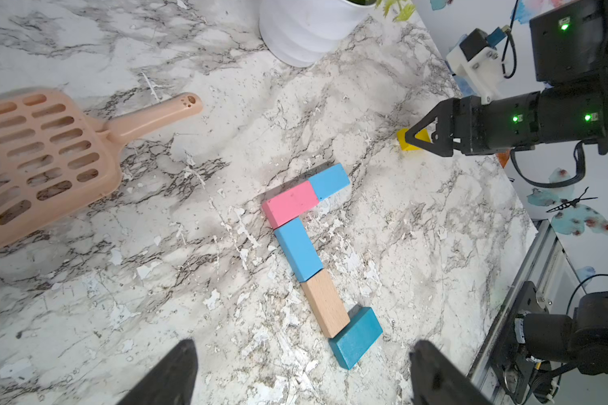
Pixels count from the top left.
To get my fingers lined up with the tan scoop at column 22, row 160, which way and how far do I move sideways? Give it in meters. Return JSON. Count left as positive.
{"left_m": 0.197}
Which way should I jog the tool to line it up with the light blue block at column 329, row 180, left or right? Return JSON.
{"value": "right"}
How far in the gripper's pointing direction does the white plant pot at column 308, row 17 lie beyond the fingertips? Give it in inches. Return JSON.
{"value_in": 11.0}
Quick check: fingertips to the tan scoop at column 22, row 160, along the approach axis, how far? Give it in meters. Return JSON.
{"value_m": 0.119}
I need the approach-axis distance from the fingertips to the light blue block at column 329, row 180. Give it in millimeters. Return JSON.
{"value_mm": 240}
